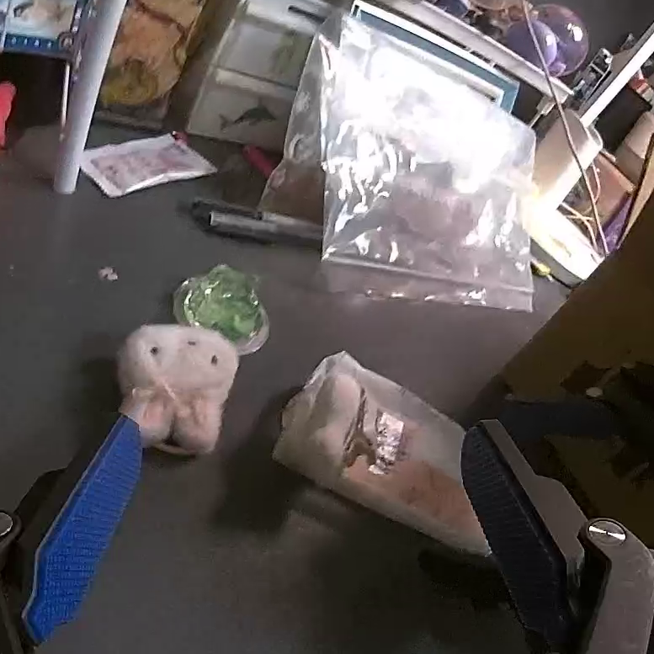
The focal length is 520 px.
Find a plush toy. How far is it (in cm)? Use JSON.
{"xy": [177, 373], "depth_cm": 18.2}
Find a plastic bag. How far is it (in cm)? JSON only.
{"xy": [424, 163], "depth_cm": 33.5}
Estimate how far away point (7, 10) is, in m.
0.193
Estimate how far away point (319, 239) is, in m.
0.317
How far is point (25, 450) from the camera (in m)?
0.157
